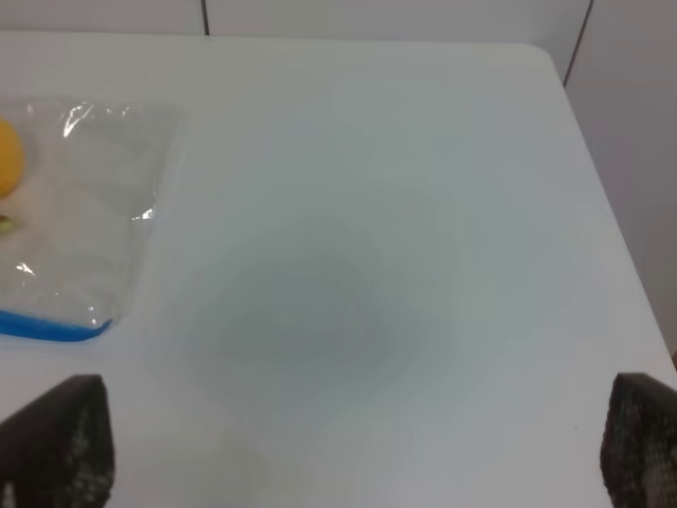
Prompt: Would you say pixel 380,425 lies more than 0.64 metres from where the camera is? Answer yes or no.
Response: No.

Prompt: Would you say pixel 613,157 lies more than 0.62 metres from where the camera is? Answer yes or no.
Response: Yes.

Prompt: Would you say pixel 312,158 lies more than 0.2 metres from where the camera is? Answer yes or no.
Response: Yes.

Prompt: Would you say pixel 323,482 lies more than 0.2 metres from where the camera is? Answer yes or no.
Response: Yes.

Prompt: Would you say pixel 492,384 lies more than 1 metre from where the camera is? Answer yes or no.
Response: No.

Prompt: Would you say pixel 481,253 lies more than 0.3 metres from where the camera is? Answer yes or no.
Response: Yes.

